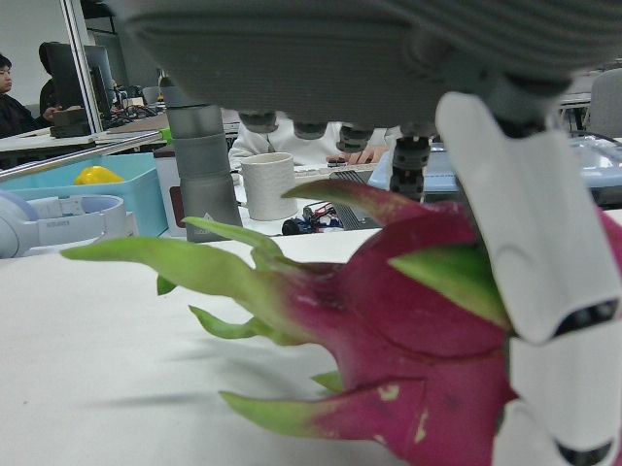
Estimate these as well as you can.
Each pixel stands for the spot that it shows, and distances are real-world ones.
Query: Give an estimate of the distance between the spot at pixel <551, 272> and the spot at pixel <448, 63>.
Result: ~4.0 cm
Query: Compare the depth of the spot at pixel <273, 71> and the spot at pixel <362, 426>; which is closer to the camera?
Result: the spot at pixel <273, 71>
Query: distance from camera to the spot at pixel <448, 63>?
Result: ~8.0 cm
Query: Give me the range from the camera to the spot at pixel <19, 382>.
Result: ~24.3 cm
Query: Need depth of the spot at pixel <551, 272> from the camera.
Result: ~7.1 cm
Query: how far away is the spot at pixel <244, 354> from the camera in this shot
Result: ~24.8 cm
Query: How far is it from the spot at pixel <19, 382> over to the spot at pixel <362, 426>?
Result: ~20.4 cm
